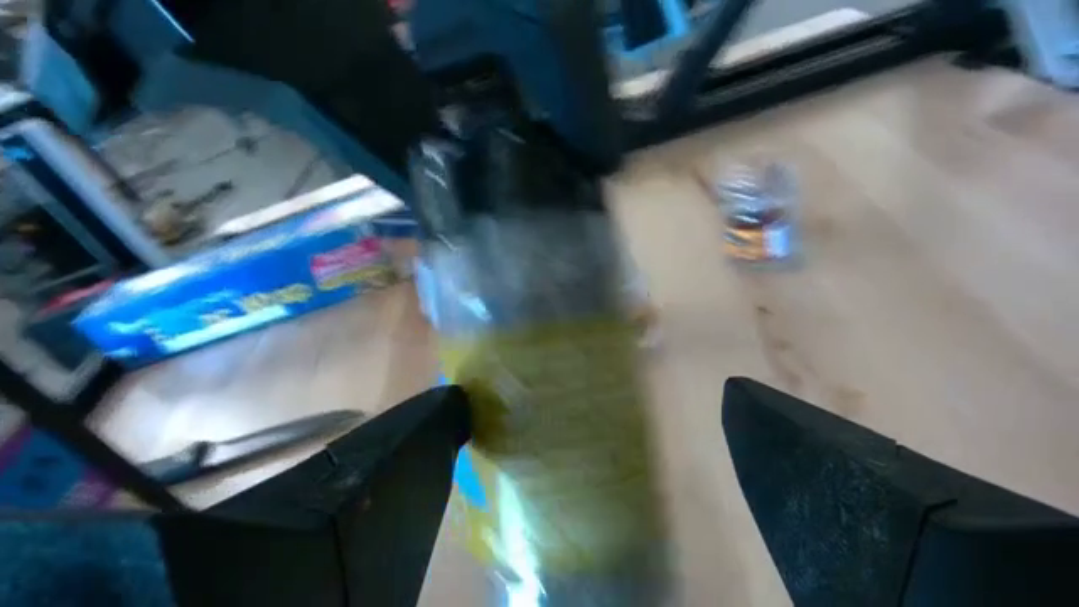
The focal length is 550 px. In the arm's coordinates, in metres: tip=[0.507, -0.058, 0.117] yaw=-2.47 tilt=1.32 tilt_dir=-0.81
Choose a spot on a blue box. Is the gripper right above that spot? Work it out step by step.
Blue box: pixel (312, 260)
Where the gripper would land: (593, 403)
Error right in the image: about -0.217 m
Error up in the image: about 0.280 m
Image right, in the arm's axes = (cos(yaw), sin(yaw)) = (cos(-2.47), sin(-2.47)) = (-0.783, -0.622)
Image up, in the arm's axes = (-sin(yaw), cos(yaw)) = (0.622, -0.783)
Move = error right * image right + error up * image up = -0.217 * (-0.783, -0.622) + 0.280 * (0.622, -0.783) = (0.344, -0.084) m
New position = tip + move = (0.507, -0.058) + (0.344, -0.084) = (0.851, -0.142) m
Length of the move = sqrt(0.344^2 + (-0.084)^2) = 0.354 m
Lined up (within 0.02 m)? 0.354 >= 0.02, so no
